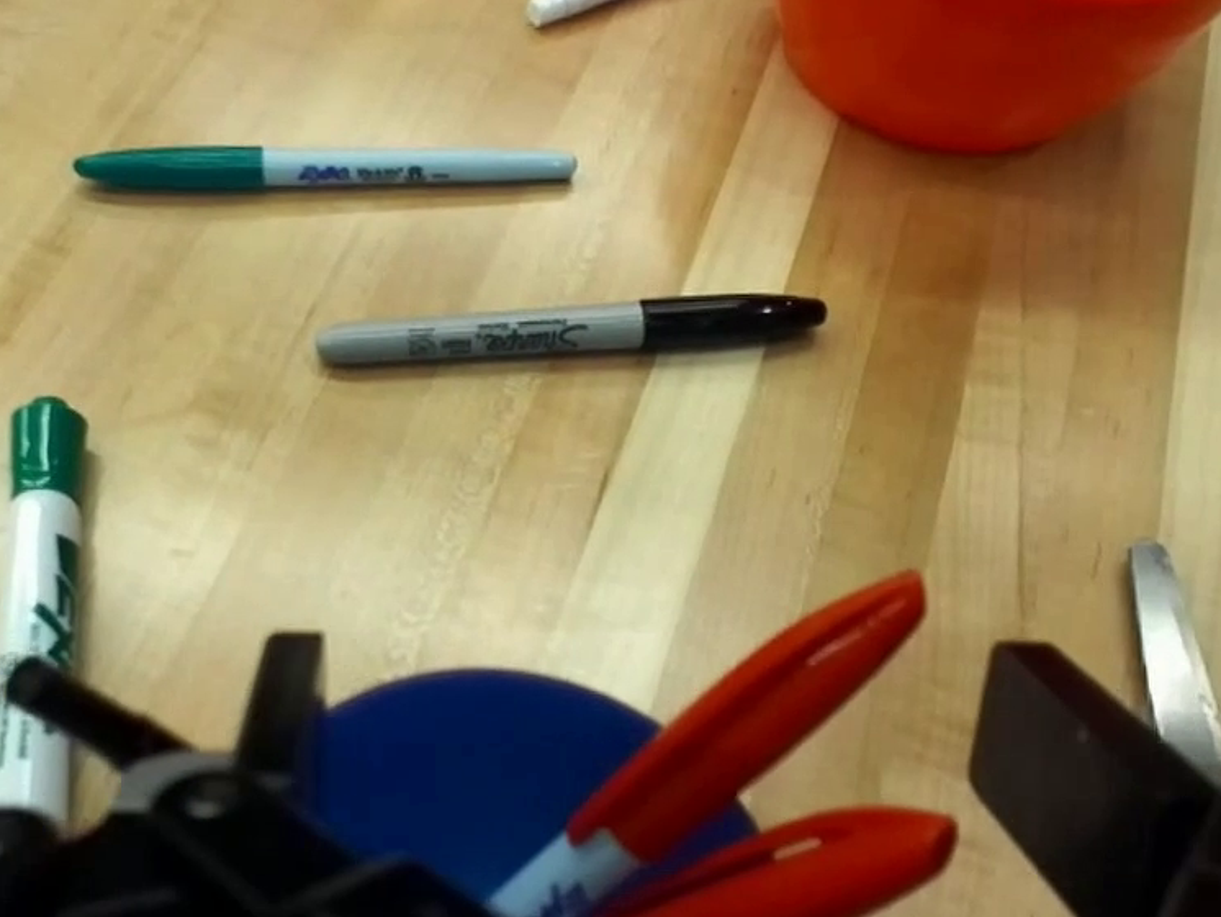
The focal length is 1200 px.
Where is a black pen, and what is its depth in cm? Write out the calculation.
Location: (730, 320)
Edge pixels: (318, 349), (826, 313)
Size in the image = sqrt((826 - 318)^2 + (349 - 313)^2) = 509 px
Real size ≈ 13.5 cm
Distance from the camera = focal length * real size / size in the image = 1200 * 13.5 / 509 = 31.8 cm
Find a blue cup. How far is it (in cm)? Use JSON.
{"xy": [460, 757], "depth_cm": 17.8}
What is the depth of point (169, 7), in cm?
38.7
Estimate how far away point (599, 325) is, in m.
0.32
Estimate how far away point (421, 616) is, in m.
0.29
